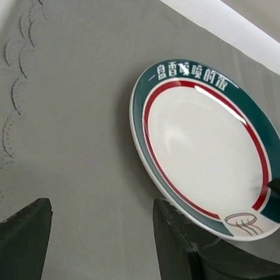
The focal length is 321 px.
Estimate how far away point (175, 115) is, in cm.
32.8
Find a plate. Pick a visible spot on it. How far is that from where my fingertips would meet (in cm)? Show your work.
Where the fingertips would meet: at (106, 205), depth ≈ 14.9 cm
Plate: at (206, 151), depth ≈ 33.3 cm
Forward = object depth - fingertip depth = 33.3 - 14.9 = 18.4 cm
Right of the fingertips ≈ 9.8 cm
Down from the fingertips ≈ -3.7 cm
Straight-line distance = √(forward² + right² + down²) = √(18.4² + 9.8² + (-3.7)²) = 21.2 cm
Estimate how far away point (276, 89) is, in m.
0.449
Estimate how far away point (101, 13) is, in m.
0.325
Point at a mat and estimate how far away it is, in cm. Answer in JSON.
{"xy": [77, 134], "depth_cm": 25.9}
